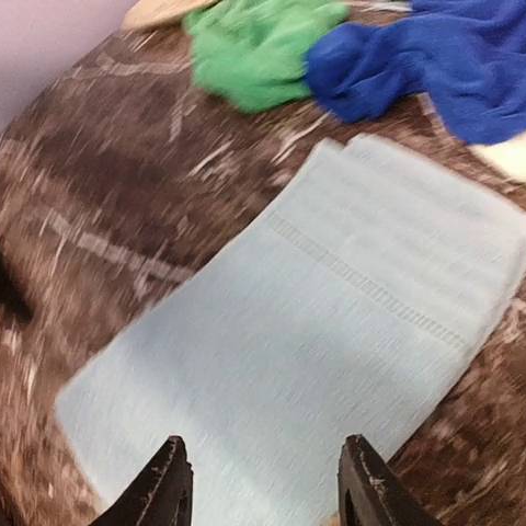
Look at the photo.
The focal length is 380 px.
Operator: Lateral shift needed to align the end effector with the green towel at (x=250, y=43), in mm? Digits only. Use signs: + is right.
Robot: -15
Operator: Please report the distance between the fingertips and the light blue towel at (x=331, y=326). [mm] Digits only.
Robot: 120
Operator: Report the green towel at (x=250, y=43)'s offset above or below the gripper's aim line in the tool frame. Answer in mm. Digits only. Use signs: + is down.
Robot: -144
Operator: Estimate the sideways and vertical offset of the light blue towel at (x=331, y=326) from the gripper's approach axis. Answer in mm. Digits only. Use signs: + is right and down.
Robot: 37, 33
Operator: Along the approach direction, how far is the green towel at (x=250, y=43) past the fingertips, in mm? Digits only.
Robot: 336
